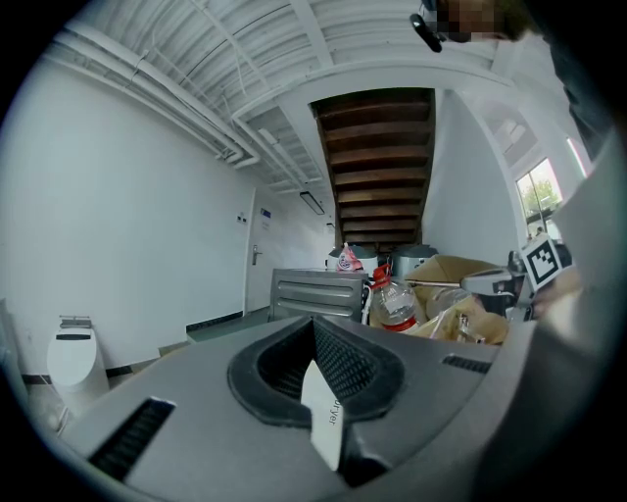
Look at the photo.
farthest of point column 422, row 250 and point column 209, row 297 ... point column 209, row 297
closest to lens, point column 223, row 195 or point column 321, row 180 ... point column 223, row 195
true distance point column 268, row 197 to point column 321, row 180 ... 107 centimeters
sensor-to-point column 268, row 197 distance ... 265 centimeters
